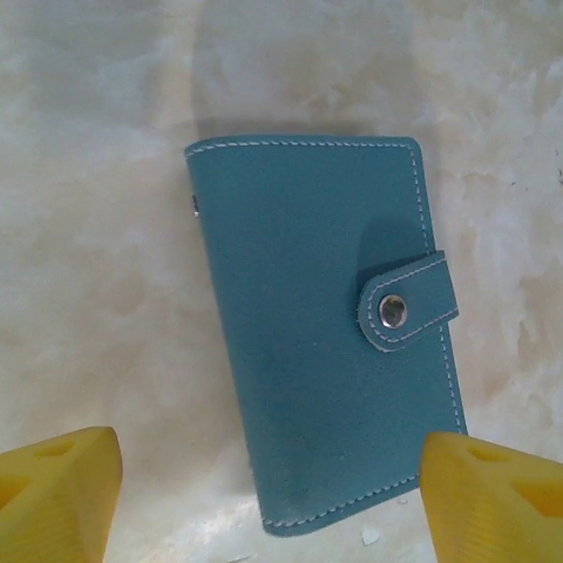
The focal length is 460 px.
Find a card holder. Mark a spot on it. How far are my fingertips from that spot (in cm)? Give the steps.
Where the fingertips would meet: at (270, 453), depth ≈ 9.4 cm
Card holder: at (321, 329), depth ≈ 12.6 cm
Ahead = object depth − fingertip depth = 12.6 − 9.4 = 3.2 cm
Right of the fingertips ≈ 1.4 cm
Down from the fingertips ≈ -2.2 cm
Straight-line distance = √(ahead² + right² + down²) = √(3.2² + 1.4² + (-2.2)²) = 4.1 cm
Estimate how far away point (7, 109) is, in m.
0.12
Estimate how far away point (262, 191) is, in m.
0.12
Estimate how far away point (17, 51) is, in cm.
12.0
